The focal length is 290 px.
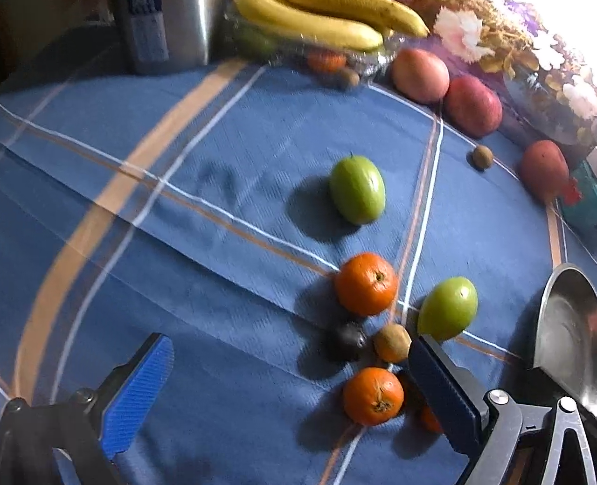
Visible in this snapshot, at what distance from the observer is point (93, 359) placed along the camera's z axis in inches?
5.40

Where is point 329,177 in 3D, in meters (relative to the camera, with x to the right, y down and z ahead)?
(0.024, -0.051, 0.220)

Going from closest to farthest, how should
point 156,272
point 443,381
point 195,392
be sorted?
1. point 443,381
2. point 195,392
3. point 156,272

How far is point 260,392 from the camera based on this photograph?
15.3cm

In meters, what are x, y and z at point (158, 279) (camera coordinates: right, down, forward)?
(-0.089, 0.023, 0.167)

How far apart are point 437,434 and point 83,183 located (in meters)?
0.336

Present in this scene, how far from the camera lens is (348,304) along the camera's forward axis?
167 millimetres

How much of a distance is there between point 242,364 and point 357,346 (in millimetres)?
69

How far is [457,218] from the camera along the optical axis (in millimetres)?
231

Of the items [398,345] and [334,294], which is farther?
[334,294]

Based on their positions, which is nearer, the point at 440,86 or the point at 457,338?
the point at 457,338

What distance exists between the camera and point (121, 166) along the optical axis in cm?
19.2

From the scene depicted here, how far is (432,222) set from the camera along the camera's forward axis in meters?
0.224

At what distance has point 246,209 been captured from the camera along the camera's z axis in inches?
7.75

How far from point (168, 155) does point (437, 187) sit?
0.769 ft

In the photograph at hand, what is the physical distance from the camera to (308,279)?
186mm

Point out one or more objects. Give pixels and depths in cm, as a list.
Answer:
- green fruit (448, 307): 16.5 cm
- kiwi (392, 342): 16.2 cm

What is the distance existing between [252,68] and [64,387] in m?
0.330
